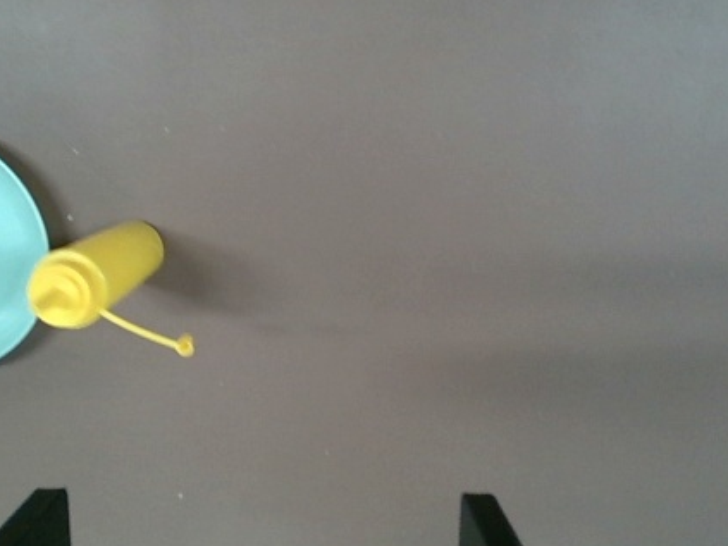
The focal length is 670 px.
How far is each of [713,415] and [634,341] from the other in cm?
9.5

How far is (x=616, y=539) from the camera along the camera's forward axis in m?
0.591

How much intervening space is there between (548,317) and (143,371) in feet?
1.086

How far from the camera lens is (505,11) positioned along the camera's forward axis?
48.7 cm

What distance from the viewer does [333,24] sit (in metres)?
0.484

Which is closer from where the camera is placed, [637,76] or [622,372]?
[637,76]

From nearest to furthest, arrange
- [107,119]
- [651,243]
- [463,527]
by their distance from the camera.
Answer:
[463,527] < [107,119] < [651,243]

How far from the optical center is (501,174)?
0.514 meters

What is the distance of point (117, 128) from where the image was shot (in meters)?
0.494

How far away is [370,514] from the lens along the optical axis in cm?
57.8

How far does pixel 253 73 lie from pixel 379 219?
14.5 cm

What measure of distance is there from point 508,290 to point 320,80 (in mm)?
218

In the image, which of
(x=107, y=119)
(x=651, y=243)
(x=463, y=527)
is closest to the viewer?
(x=463, y=527)

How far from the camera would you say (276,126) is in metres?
0.499

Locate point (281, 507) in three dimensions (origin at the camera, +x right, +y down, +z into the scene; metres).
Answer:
(-0.072, 0.202, 0.574)

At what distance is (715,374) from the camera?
55.8 centimetres

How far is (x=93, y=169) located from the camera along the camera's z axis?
19.72 inches

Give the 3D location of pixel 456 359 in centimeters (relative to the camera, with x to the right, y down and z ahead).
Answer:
(7.4, 6.9, 54.6)

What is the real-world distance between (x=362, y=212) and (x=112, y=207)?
0.195 metres

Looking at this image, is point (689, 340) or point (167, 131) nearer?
point (167, 131)

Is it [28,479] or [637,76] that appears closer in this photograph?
[637,76]

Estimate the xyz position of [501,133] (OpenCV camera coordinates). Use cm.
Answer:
(10.3, -10.5, 50.7)

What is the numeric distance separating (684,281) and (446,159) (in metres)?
0.211
